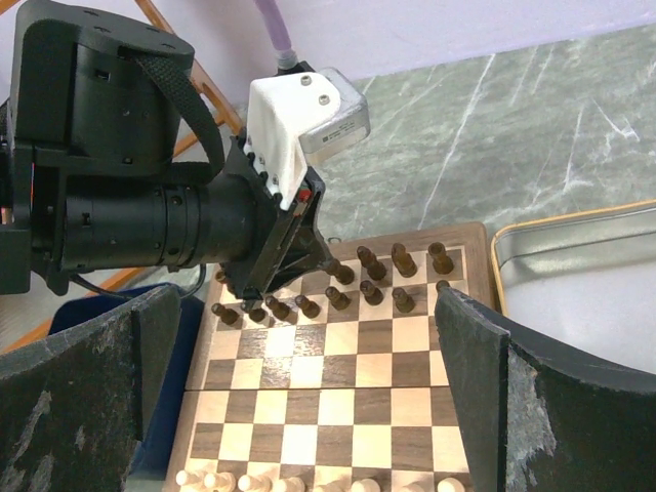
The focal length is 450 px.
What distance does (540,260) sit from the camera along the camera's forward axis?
1.243 ft

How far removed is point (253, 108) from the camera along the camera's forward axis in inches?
9.72

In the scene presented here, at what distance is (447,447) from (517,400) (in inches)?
10.22

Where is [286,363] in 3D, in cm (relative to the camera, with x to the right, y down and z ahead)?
(-3.7, 10.6, 40.1)

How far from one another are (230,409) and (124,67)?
311mm

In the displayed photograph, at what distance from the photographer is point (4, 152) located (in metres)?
0.222

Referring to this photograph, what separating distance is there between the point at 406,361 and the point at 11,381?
1.029 feet

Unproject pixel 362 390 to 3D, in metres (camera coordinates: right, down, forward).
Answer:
(0.028, 0.117, 0.361)

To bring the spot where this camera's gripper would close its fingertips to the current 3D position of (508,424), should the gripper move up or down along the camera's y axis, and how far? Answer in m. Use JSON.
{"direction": "down", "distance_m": 0.019}

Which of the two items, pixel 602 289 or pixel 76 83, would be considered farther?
pixel 602 289

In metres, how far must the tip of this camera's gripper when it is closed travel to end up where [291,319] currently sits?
0.279

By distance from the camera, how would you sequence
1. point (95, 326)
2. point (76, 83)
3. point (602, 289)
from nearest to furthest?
point (95, 326) → point (76, 83) → point (602, 289)

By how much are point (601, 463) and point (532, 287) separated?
0.335 m

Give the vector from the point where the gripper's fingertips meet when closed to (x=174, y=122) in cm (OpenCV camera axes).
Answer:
(-6.6, -7.7, 6.2)

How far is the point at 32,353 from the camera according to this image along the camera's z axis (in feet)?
0.308

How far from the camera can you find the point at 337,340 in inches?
15.43

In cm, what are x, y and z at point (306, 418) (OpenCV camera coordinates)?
(-1.7, 14.3, 36.7)

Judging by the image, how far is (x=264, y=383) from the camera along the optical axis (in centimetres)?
39.9

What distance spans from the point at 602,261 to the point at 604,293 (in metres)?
0.028

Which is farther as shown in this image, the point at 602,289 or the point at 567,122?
the point at 567,122

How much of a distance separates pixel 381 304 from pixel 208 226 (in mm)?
193

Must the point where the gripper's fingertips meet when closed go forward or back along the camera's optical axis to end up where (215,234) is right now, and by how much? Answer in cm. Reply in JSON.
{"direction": "forward", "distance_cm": 10.5}

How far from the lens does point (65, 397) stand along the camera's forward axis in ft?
0.279

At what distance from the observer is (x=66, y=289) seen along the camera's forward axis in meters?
0.235

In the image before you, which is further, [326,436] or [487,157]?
[487,157]

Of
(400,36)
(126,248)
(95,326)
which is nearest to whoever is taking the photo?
(95,326)

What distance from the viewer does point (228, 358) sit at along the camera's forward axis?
0.429 metres
